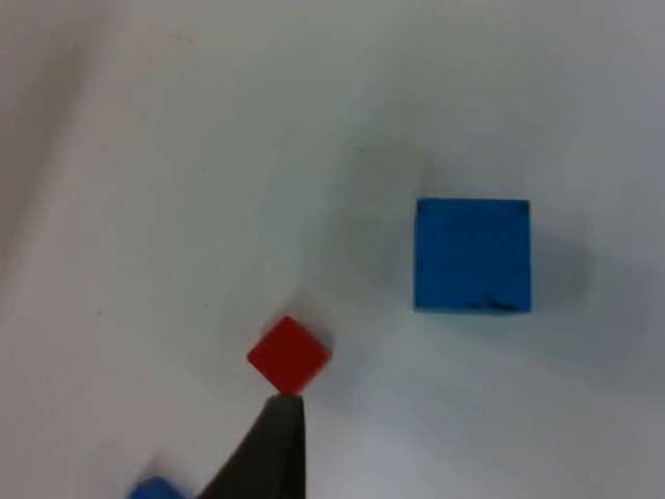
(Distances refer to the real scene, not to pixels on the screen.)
Between the spot at (393, 337) and the spot at (102, 81), the distance is 21.8cm.
From the viewpoint of this photo, the spot at (446, 26) is 34.9cm away.
The camera sees the spot at (102, 81) at a depth of 36.2cm.
The distance between the camera and the spot at (362, 388) comes out to 32.2cm.
The spot at (30, 474) has a depth from the camera of 33.0cm.
Measured point to point, the spot at (362, 388) and the spot at (30, 474) are 17.7cm apart.
The 3D distance between the spot at (446, 26) and the spot at (505, 148) comes to 7.6cm.
